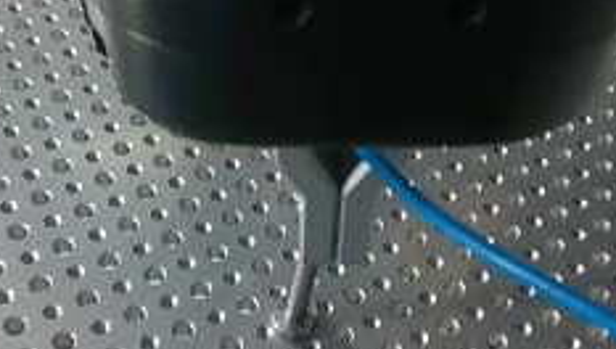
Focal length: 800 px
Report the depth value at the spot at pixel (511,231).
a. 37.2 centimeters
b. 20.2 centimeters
a. 37.2 centimeters

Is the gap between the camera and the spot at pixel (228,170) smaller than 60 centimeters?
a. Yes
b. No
a. Yes

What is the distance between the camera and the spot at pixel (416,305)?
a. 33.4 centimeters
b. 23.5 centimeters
a. 33.4 centimeters

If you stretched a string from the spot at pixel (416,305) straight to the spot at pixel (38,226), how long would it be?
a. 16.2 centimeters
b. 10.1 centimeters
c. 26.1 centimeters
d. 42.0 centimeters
a. 16.2 centimeters

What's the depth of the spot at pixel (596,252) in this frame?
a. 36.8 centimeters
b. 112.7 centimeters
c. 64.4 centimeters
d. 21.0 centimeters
a. 36.8 centimeters

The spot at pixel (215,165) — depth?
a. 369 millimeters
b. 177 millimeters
a. 369 millimeters

